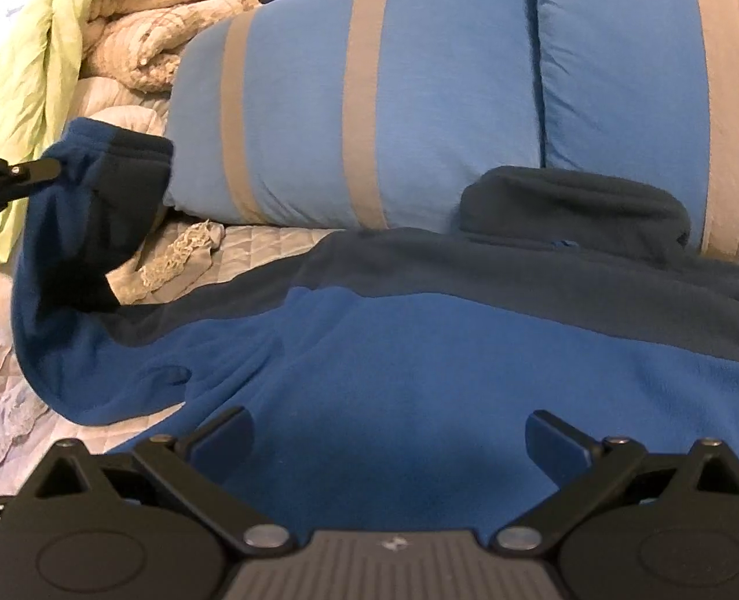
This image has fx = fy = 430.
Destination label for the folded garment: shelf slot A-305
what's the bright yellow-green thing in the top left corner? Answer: It's a piece of loosely draped fabric.
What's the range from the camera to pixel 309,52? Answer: 474 mm
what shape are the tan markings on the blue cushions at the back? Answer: Long, narrow stripes
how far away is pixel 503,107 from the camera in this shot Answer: 391 mm
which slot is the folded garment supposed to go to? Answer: Slot A-305
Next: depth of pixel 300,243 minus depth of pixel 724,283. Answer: 313 mm
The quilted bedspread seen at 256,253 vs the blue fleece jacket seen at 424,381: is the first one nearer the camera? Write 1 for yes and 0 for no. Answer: 0
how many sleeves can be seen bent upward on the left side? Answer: One sleeve is bent upward there.
